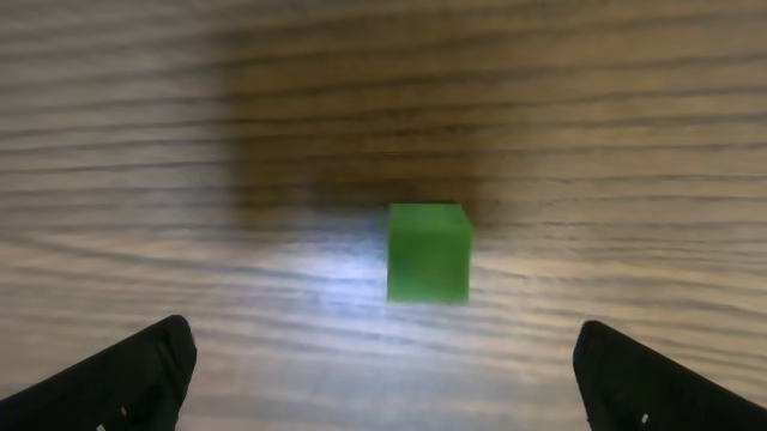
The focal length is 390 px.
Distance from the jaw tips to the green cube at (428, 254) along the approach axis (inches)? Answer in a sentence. The remaining forward travel before the fingers are even with the green cube at (428, 254) is 1.2 inches.
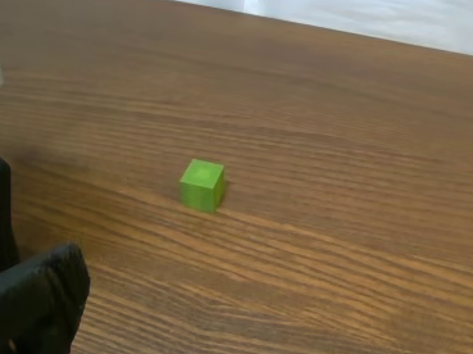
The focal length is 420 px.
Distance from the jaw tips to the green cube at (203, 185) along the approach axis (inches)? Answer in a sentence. The remaining forward travel before the fingers are even with the green cube at (203, 185) is 7.3 inches.
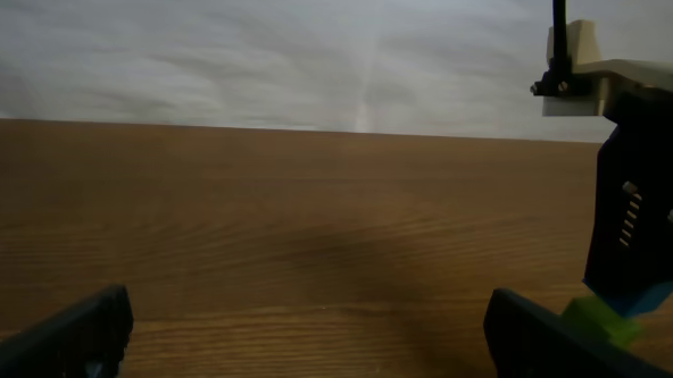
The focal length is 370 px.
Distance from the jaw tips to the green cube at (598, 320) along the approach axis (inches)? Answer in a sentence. The remaining forward travel before the fingers are even with the green cube at (598, 320) is 3.7 inches.
